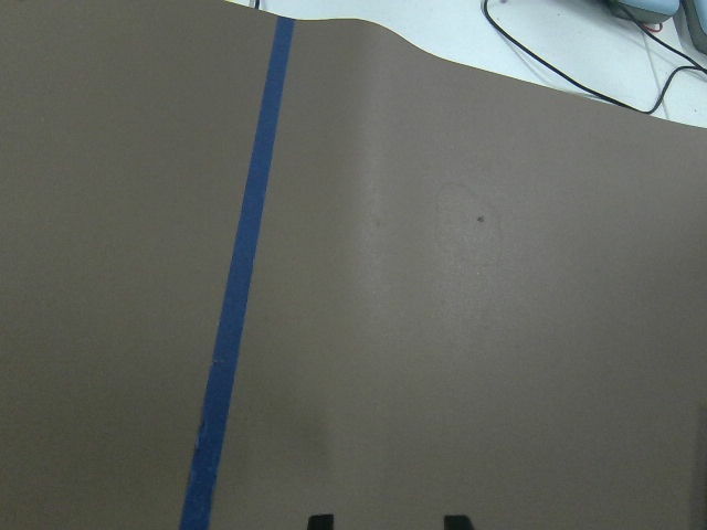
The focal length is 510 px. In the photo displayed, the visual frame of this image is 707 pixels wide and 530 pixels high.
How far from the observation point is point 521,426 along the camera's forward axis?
23.6 cm

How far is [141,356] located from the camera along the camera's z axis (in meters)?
0.21

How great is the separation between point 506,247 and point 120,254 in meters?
0.19

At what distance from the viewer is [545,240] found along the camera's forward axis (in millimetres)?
289

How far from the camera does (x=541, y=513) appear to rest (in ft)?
0.72

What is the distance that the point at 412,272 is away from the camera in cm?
25.7

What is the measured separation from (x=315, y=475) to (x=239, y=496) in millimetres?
30

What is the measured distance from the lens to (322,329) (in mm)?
231

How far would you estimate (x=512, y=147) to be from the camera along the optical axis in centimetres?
31.4

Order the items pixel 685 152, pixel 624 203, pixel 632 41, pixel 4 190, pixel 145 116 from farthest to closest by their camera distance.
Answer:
pixel 632 41
pixel 685 152
pixel 624 203
pixel 145 116
pixel 4 190

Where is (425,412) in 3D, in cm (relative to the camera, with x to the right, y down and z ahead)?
(3.2, 6.4, 22.7)

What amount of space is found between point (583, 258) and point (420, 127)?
0.393ft

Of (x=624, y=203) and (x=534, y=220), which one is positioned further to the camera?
(x=624, y=203)

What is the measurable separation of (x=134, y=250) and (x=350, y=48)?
181 millimetres

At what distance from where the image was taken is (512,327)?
10.17 inches

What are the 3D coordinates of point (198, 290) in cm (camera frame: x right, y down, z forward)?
(-6.8, 1.0, 22.4)

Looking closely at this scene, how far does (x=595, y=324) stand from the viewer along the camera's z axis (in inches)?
10.73

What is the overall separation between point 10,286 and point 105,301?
36 millimetres

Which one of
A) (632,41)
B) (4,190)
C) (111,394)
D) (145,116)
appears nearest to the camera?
(111,394)

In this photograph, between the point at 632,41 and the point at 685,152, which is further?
the point at 632,41

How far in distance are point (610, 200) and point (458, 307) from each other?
13.7cm

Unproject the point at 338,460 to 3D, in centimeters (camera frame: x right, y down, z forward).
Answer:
(-0.6, 7.8, 20.9)
